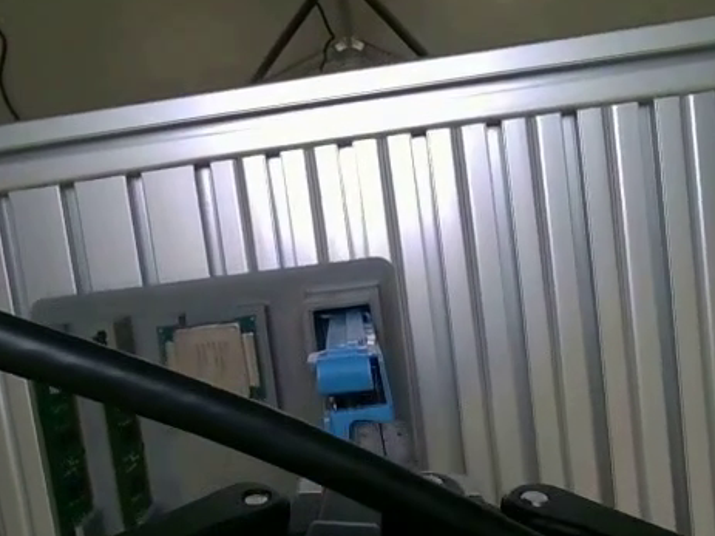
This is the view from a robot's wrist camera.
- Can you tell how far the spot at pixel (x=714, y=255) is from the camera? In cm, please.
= 33.4
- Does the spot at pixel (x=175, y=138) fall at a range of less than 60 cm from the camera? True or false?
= true
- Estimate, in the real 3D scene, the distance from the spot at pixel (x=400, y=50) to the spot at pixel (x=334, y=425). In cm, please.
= 91.4
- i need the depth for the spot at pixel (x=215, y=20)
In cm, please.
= 116.6
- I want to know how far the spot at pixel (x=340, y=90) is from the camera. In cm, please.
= 33.1
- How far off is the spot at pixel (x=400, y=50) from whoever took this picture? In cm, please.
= 99.4
